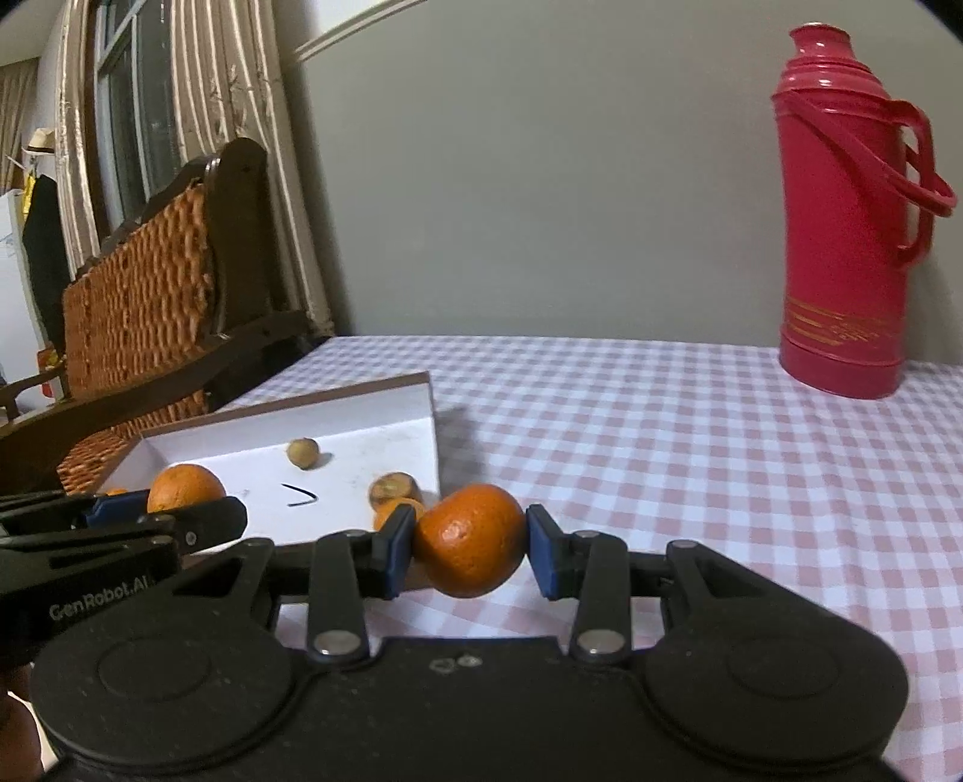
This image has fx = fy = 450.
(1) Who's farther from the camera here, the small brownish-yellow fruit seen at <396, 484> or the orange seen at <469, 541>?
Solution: Looks like the small brownish-yellow fruit.
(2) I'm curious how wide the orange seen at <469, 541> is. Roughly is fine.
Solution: Probably around 3 centimetres.
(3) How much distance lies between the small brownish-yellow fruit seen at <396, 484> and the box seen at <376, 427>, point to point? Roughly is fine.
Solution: approx 13 centimetres
